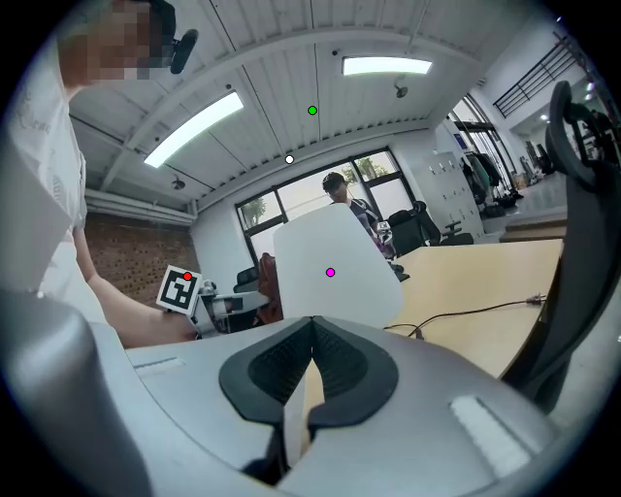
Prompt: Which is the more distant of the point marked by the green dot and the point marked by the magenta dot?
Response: point marked by the green dot

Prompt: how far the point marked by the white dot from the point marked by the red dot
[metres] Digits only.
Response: 2.72

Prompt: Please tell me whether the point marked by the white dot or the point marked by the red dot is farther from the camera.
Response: point marked by the white dot

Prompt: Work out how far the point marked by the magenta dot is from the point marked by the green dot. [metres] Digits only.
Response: 2.40

